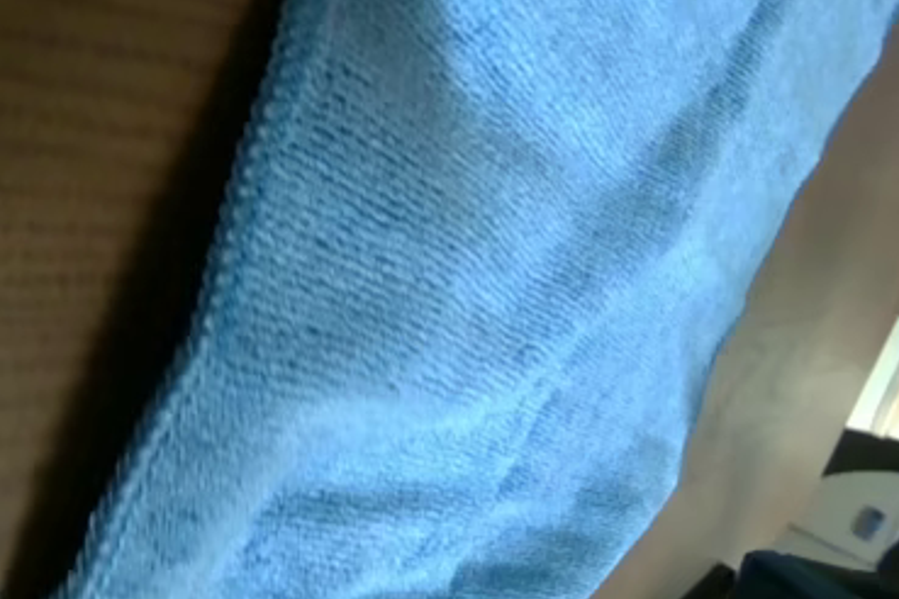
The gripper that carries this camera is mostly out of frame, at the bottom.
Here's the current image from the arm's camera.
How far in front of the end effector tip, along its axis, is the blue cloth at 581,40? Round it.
0.11 m along the approach axis.
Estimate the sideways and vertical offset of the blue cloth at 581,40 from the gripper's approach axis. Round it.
It's 0.05 m right and 0.05 m up.
